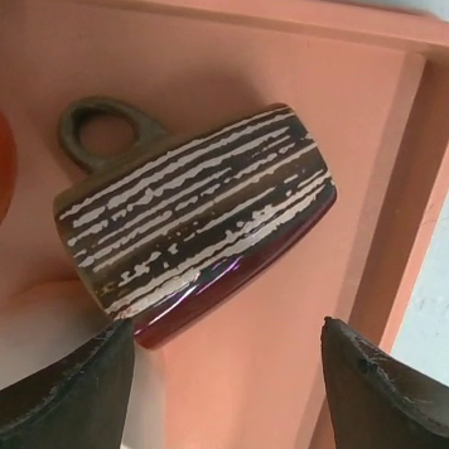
- distance from the mug at (174, 221) to the orange tray at (385, 85) (cm): 10.6
- the mug at (174, 221) physical width (cm): 8.6
- the mug at (174, 221)/the orange tray farther from lens: orange tray
